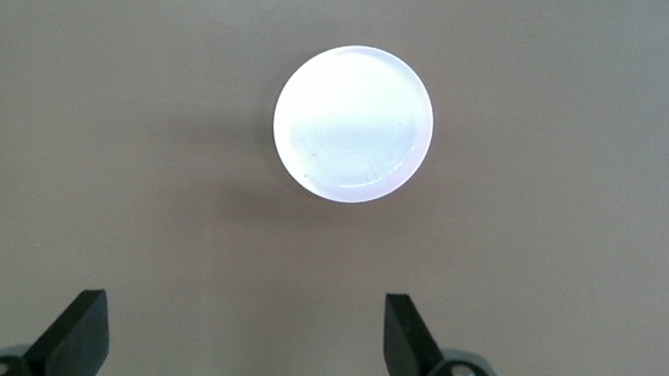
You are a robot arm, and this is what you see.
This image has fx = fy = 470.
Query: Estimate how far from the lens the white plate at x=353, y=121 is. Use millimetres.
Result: About 561 millimeters.
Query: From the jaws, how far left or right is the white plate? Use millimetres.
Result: Right: 100 millimeters.
